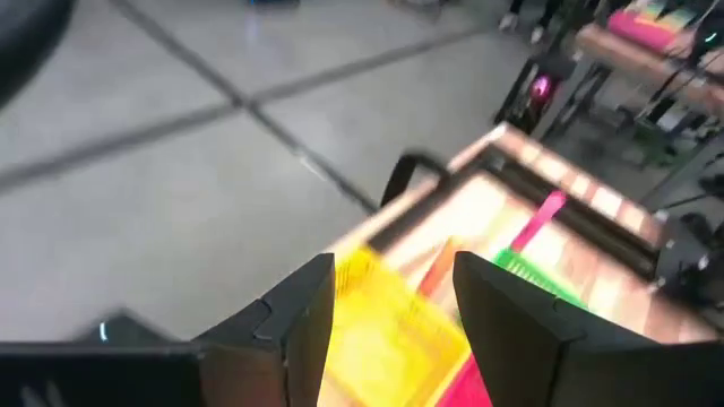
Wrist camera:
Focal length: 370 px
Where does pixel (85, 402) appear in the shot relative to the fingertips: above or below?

In the shot, pixel (85, 402) is below the fingertips.

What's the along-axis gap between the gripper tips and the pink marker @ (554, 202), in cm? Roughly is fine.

32 centimeters or so.

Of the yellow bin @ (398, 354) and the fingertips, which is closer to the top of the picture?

The fingertips are closer to the top edge than the yellow bin @ (398, 354).

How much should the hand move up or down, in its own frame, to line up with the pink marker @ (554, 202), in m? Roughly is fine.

Move the gripper 0.09 meters down.

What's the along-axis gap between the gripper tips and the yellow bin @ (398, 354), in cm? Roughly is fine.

21 centimeters or so.

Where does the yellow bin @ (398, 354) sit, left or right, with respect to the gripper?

It's right for the yellow bin @ (398, 354).

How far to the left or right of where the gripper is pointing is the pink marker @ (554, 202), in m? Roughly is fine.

From here, 0.22 meters right.

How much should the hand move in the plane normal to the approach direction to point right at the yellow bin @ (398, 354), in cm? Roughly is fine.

It's 2 centimeters right and 22 centimeters down in the gripper's frame.

